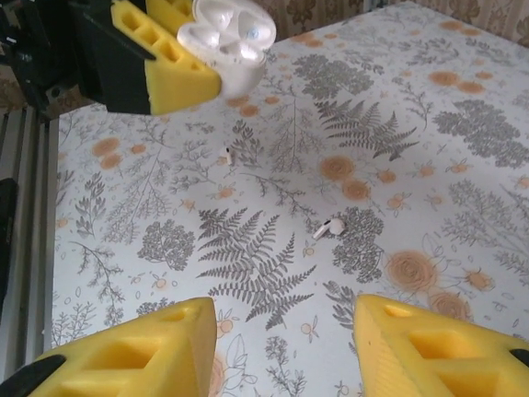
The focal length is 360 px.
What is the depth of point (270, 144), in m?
0.465
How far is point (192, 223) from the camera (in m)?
0.387
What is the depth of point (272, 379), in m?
0.266
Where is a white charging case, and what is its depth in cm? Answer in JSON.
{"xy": [232, 33], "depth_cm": 19.0}
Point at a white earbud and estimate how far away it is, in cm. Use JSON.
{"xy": [334, 226], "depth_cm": 34.6}
